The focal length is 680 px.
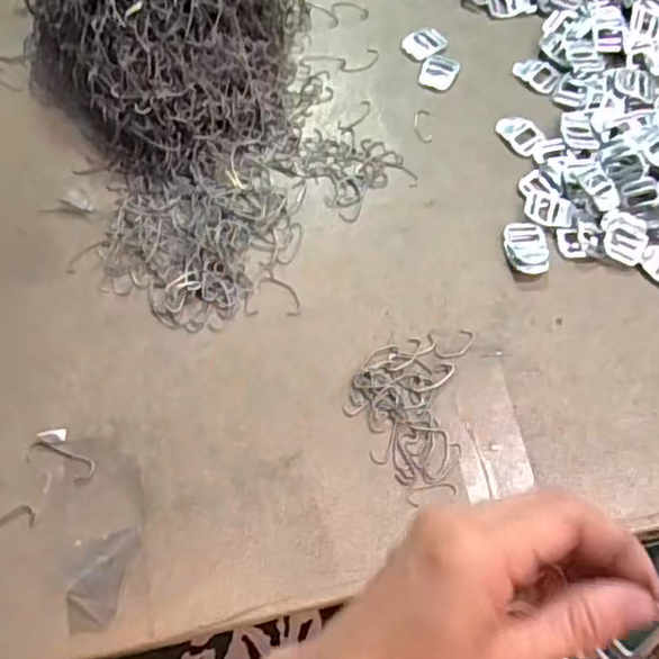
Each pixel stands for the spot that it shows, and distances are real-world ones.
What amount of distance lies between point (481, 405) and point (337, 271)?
0.14 m

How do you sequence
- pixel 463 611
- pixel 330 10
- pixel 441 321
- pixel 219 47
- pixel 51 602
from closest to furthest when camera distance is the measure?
pixel 463 611 → pixel 51 602 → pixel 441 321 → pixel 219 47 → pixel 330 10

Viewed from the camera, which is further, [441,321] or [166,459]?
[441,321]

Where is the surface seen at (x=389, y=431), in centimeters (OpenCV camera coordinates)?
(4.0, 6.7, 44.8)

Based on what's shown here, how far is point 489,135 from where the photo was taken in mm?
555

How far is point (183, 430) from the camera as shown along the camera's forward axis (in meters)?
0.45

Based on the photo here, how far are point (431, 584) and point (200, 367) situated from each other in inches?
11.14

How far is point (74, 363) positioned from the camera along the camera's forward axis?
0.47 metres

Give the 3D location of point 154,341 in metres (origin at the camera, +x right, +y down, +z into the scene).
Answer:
(-0.122, 0.008, 0.474)

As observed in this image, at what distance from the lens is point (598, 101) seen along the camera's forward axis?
0.56 m

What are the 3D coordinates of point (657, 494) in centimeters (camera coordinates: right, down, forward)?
(20.9, 10.5, 43.3)

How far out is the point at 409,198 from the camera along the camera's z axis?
0.53m

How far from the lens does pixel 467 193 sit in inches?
20.85

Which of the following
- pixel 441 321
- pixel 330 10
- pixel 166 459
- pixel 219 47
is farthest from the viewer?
pixel 330 10

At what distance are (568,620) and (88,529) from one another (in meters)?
0.30

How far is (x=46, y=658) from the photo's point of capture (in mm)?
388

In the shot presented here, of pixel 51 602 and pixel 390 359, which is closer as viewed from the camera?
pixel 51 602

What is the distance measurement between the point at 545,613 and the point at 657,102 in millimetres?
488

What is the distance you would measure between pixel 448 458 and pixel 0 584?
28.3 centimetres

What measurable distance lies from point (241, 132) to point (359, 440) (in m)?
0.26

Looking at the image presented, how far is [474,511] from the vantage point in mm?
228

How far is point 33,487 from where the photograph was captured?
42.9cm

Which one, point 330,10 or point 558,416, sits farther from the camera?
point 330,10
